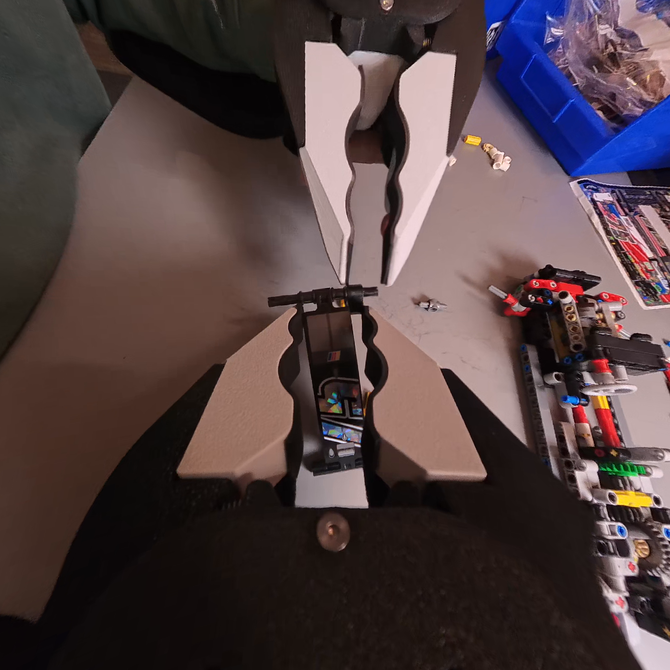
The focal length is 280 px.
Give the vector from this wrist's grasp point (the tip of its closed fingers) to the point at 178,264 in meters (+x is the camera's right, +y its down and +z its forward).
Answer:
(-0.109, -0.035, 0.042)

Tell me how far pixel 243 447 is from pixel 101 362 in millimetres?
149

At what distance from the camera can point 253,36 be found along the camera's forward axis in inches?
7.88

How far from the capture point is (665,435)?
0.719 ft

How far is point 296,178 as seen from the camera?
0.245 m

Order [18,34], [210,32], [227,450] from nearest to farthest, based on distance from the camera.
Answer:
[227,450]
[18,34]
[210,32]

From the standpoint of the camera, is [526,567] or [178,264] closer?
[526,567]

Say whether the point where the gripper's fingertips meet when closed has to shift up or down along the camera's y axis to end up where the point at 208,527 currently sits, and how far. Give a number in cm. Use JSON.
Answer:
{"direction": "down", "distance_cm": 4.9}

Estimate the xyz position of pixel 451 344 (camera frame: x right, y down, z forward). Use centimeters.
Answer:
(8.9, 0.8, 21.3)

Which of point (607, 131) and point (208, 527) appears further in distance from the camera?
point (607, 131)

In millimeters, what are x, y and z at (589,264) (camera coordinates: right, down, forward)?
(252, -70, 278)

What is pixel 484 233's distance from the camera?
26.6 centimetres

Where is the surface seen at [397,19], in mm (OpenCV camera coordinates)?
(26, -133, 119)

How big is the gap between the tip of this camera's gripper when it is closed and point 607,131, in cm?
35.1

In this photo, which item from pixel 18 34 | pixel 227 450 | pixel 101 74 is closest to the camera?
pixel 227 450

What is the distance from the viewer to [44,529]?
13.2cm

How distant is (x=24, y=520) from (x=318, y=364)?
155mm

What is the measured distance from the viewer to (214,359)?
17.6 cm

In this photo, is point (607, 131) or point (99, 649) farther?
point (607, 131)

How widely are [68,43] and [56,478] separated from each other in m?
0.276

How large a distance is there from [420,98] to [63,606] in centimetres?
18.8

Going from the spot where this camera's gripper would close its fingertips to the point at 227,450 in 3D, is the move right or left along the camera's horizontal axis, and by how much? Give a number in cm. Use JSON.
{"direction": "left", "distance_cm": 2.6}

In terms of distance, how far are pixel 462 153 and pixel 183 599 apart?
15.31 inches

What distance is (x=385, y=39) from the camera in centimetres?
12.8

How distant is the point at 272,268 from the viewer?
0.208 metres

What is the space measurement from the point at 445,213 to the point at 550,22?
0.299 meters

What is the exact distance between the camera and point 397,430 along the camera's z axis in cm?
7.2
